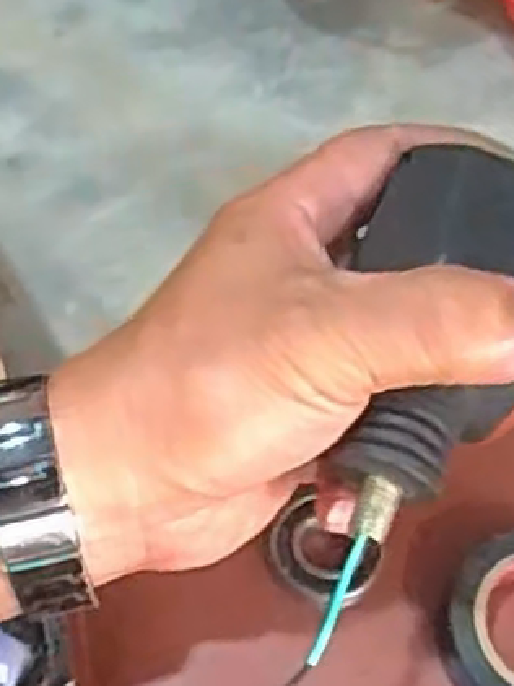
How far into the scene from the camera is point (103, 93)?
3.528 feet

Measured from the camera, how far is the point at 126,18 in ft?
3.70

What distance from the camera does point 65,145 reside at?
1031 millimetres

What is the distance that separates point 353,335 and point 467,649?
0.396 ft

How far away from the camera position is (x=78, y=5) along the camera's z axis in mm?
1124

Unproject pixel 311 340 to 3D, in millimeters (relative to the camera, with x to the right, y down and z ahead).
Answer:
(12, -1, 249)

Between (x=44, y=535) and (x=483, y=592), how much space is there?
0.13m

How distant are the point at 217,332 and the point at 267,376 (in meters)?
0.02

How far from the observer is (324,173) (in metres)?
0.30

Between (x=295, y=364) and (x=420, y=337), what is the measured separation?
0.093 feet

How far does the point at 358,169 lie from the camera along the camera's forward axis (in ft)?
0.97

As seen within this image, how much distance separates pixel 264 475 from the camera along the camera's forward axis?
26.0 centimetres

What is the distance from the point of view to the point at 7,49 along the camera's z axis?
110.5 centimetres

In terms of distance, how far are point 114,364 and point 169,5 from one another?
0.93m

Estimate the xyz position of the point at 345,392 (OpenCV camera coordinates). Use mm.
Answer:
(20, 11, 252)

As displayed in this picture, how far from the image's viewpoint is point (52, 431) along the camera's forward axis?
0.26 metres

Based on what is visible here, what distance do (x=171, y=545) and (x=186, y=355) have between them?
0.05 meters

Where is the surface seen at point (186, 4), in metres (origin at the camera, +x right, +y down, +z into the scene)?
(-0.071, -0.339, 1.130)
